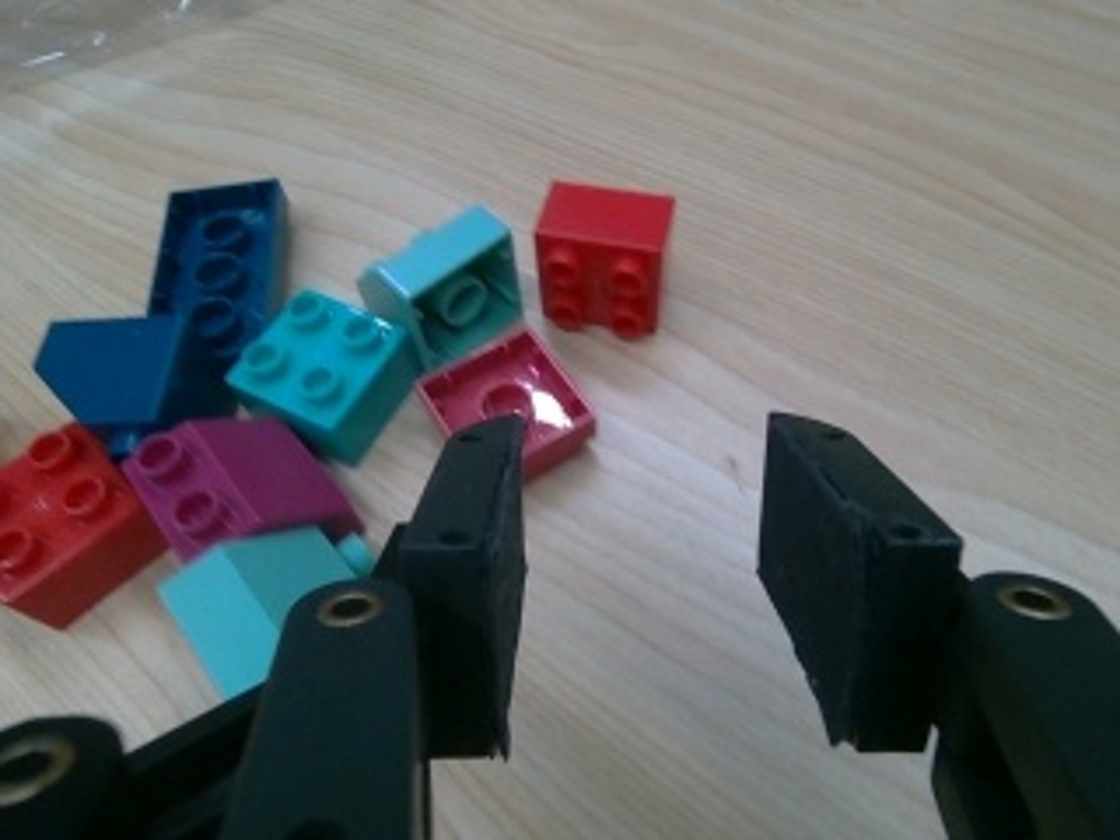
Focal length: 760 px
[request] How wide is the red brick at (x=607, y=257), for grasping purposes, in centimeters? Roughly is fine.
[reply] 3 centimetres
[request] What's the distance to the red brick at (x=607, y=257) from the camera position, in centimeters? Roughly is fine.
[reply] 18 centimetres
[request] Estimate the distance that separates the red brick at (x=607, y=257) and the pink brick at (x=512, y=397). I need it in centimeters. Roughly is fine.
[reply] 4 centimetres
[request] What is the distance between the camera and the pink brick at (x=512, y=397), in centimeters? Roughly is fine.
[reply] 18 centimetres
